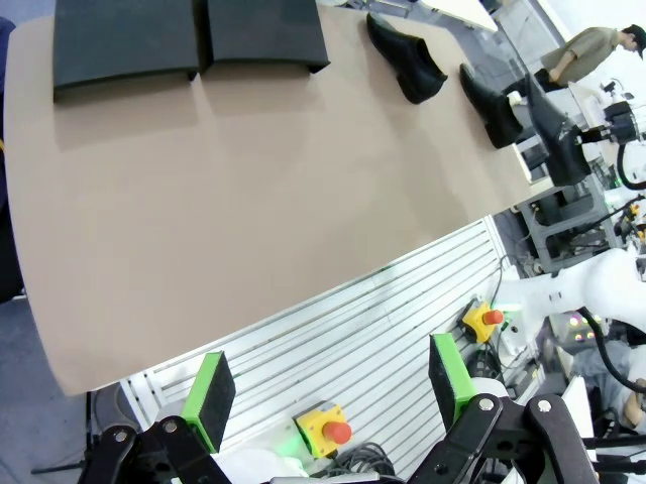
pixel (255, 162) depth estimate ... 0.54 meters
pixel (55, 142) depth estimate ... 0.39 meters
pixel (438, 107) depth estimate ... 0.83 meters
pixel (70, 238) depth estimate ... 0.38 meters
